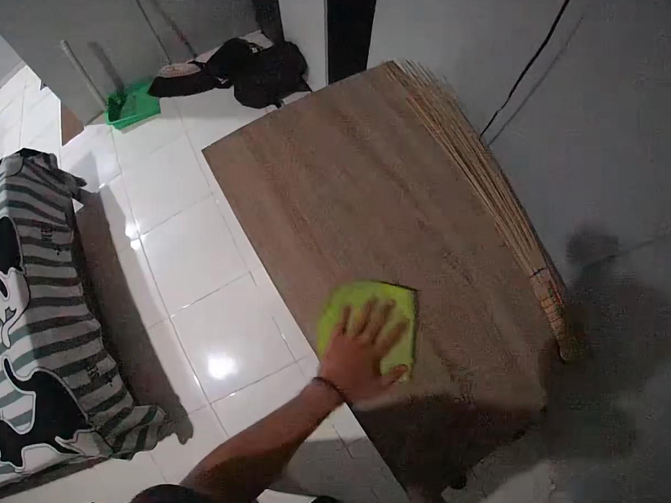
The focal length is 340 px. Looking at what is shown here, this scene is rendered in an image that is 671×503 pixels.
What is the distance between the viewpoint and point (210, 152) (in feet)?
2.084

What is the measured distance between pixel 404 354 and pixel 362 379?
0.081 meters

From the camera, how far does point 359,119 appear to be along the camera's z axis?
0.661 m

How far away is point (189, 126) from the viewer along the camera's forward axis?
156.1 centimetres

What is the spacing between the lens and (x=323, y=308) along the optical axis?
563 mm

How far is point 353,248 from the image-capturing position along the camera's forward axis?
593 mm

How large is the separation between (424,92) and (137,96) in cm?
173.1

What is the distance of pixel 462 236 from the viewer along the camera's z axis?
594 millimetres

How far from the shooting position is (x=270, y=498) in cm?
104.8

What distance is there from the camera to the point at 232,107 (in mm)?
1583

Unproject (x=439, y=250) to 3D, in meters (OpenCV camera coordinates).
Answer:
(0.185, -0.003, 0.590)

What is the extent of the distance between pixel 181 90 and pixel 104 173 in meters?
0.628

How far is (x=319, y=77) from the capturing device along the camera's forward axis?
4.073ft

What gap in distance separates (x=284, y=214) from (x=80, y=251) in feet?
4.215

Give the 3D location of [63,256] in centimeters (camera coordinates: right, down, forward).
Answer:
(-114.1, 1.0, 109.4)

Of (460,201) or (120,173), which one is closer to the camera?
(460,201)

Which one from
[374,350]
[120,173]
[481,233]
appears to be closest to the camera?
[374,350]

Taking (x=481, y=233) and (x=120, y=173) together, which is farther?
(x=120, y=173)

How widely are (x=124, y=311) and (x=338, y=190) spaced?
1185 millimetres

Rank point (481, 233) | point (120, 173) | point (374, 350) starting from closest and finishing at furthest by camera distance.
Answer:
point (374, 350) < point (481, 233) < point (120, 173)

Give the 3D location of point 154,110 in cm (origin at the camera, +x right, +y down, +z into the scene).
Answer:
(-100.5, -80.6, 159.9)

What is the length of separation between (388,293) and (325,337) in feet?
0.428

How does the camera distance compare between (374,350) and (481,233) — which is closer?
(374,350)
